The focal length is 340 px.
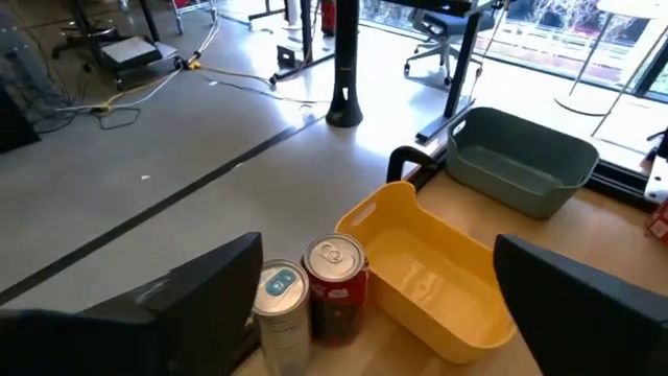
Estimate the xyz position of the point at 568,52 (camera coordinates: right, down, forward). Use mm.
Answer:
(1938, -1160, 2798)

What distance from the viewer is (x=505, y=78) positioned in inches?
108.24

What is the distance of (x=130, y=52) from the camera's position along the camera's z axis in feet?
8.544

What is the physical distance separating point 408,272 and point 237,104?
230.9 cm

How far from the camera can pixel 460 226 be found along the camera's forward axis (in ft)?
1.630

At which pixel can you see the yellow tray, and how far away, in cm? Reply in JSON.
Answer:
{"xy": [433, 274], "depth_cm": 43.1}

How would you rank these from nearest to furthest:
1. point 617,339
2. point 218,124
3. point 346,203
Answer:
point 617,339, point 346,203, point 218,124

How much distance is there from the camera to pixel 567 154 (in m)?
0.556

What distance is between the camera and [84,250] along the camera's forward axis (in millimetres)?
1485

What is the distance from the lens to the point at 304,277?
275mm

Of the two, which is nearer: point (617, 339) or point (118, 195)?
point (617, 339)

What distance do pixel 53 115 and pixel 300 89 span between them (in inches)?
67.18

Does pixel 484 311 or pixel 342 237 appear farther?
pixel 484 311

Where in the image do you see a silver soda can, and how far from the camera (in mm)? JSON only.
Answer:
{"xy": [279, 303], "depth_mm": 257}

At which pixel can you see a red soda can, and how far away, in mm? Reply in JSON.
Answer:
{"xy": [336, 284], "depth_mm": 288}

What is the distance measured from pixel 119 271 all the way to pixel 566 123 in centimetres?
271.6

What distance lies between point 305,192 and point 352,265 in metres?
1.498

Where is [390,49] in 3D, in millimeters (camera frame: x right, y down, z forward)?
(532, -1397, 3321)

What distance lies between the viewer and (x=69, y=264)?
1.429 metres

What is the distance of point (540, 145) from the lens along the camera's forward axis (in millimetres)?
583
